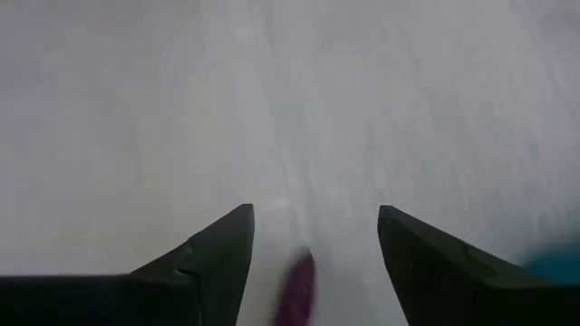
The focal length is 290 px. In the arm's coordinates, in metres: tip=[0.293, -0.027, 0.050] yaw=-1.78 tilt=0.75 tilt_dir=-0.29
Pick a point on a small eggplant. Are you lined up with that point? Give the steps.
Small eggplant: pixel (297, 286)
Where the gripper would land if lowered straight down: (302, 235)
Gap right in the picture ≈ -0.003 m
Gap up in the picture ≈ -0.026 m
Picture right, in the arm's axes = (cos(yaw), sin(yaw)) = (cos(-1.78), sin(-1.78)) = (-0.208, -0.978)
Picture up, in the arm's axes = (-sin(yaw), cos(yaw)) = (0.978, -0.208)
Move = gap right × picture right + gap up × picture up = -0.003 × (-0.208, -0.978) + (-0.026) × (0.978, -0.208) = (-0.025, 0.008) m
Target = tip + move = (0.293, -0.027) + (-0.025, 0.008) = (0.268, -0.019) m
Length of the move = √((-0.025)² + 0.008²) = 0.026 m
Lined up (within 0.02 m)? 0.026 ≥ 0.02, so no
